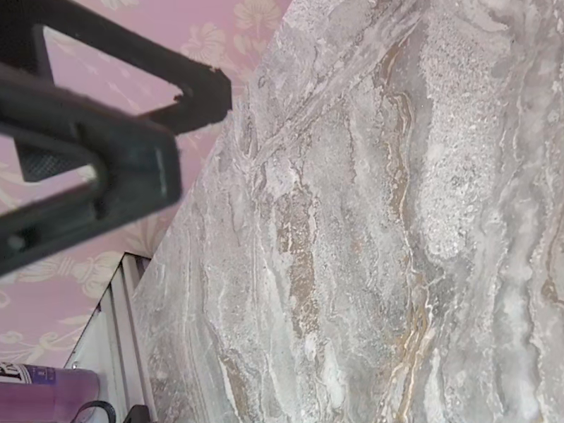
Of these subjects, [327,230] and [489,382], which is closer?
[489,382]

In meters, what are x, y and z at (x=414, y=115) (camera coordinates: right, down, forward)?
(0.083, -0.056, 0.294)

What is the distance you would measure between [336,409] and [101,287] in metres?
0.462

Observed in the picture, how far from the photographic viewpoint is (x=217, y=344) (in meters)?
0.405

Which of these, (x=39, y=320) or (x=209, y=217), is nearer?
(x=209, y=217)

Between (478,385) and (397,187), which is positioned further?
(397,187)

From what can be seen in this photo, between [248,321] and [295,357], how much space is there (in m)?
0.069

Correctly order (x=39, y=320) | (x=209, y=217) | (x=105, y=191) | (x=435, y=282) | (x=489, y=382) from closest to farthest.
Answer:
(x=105, y=191)
(x=489, y=382)
(x=435, y=282)
(x=209, y=217)
(x=39, y=320)

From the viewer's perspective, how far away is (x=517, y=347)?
0.187 metres

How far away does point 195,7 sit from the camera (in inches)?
21.66

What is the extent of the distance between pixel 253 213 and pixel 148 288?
7.40 inches

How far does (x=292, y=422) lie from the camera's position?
11.76 inches

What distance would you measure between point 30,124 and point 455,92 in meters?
0.224

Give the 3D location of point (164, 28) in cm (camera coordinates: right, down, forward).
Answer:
(-10.6, -16.6, 55.3)

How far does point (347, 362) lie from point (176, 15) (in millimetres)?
402

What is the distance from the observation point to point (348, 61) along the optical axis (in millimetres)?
377

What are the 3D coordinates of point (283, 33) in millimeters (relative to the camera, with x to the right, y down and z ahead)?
(8, -152, 483)

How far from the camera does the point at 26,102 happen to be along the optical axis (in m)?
0.106

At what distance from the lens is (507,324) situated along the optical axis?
0.195 meters

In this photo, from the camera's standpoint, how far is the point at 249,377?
35.3cm

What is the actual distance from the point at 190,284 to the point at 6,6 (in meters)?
0.310

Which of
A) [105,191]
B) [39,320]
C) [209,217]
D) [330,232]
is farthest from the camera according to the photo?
[39,320]

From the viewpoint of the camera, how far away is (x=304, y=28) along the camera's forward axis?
45.2 cm
